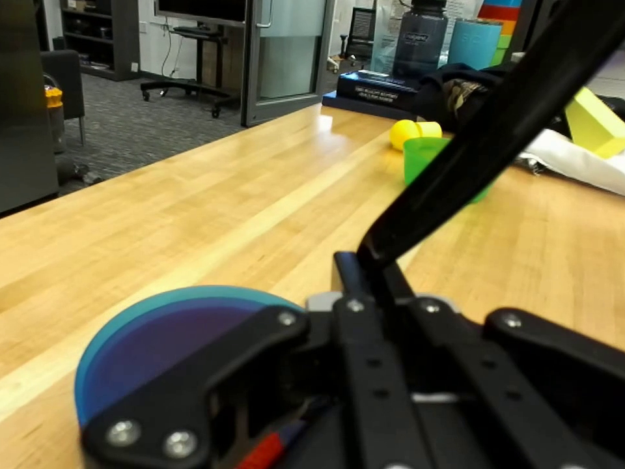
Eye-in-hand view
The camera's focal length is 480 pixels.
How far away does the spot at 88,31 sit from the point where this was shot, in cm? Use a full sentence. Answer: Along the camera's viewing axis, the spot at 88,31 is 495.1cm out.
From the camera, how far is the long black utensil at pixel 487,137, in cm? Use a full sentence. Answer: The camera depth at the long black utensil at pixel 487,137 is 11.0cm.
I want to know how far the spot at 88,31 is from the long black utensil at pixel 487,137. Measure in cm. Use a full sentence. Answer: In the real scene, the spot at 88,31 and the long black utensil at pixel 487,137 are separated by 582.8cm, point to point.
